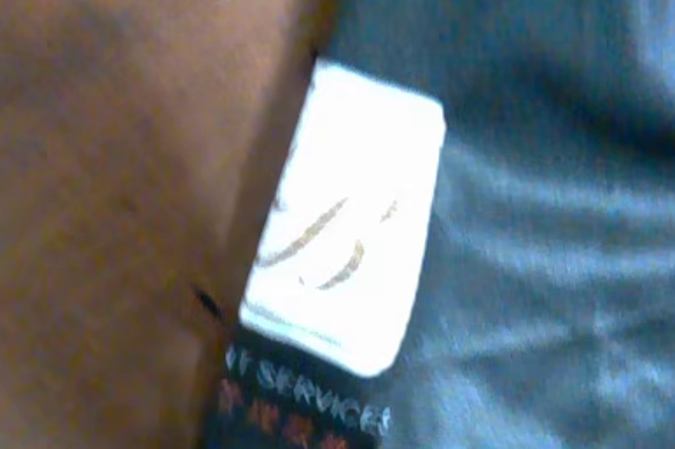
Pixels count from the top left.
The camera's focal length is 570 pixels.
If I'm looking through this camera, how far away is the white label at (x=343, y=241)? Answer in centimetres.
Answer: 7.9 centimetres
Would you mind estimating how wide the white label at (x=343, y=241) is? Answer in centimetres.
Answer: 2.3 centimetres
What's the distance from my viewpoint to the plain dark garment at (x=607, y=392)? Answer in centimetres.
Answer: 10.2 centimetres
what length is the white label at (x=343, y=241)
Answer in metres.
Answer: 0.038 metres
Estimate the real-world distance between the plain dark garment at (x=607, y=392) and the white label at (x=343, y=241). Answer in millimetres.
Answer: 61 millimetres
